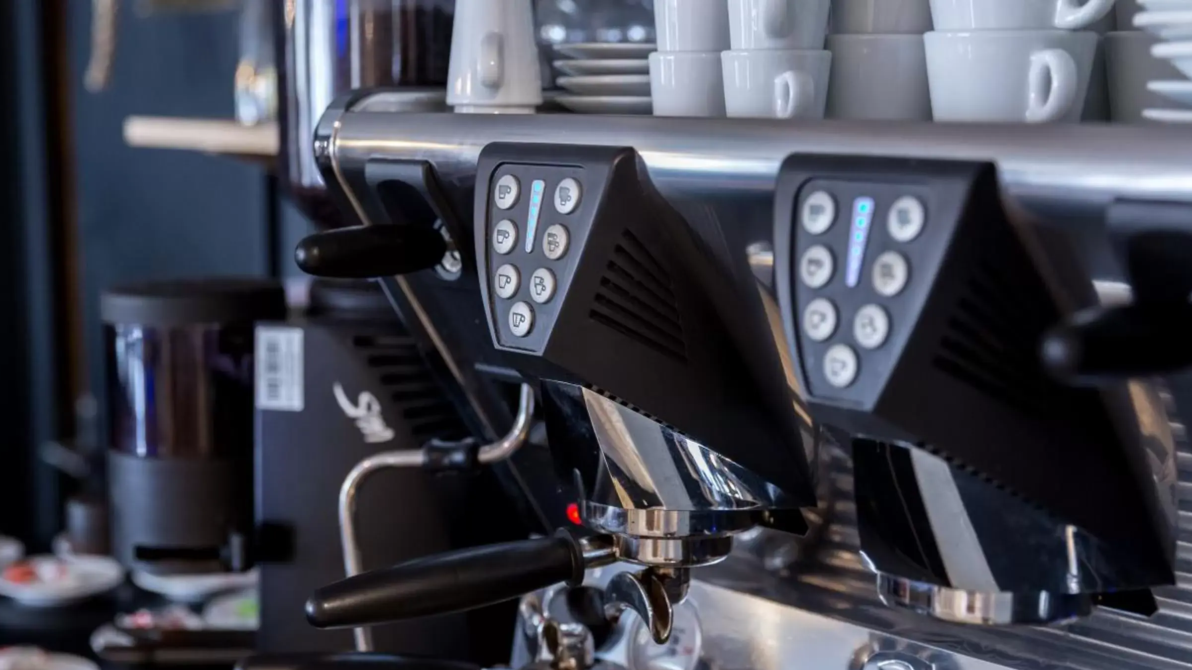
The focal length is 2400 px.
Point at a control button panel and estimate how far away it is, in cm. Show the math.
Position in the image: (855, 278)
Opposite edges: (840, 397), (867, 180)
Span in the image = √((867 − 840)² + (397 − 180)²) = 219 px
True span ≈ 9.2 cm
Distance from the camera = focal length × true span / span in the image = 2400 × 9.2 / 219 = 100.8 cm
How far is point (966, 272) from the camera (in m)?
1.005
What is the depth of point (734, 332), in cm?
117.7
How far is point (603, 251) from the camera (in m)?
1.135
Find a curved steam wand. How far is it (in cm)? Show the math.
Position in the image: (418, 459)
Opposite edges: (344, 548), (531, 388)
Span in the image = √((531 − 344)² + (548 − 388)²) = 246 px
True span ≈ 15.8 cm
Distance from the camera = focal length × true span / span in the image = 2400 × 15.8 / 246 = 154.1 cm
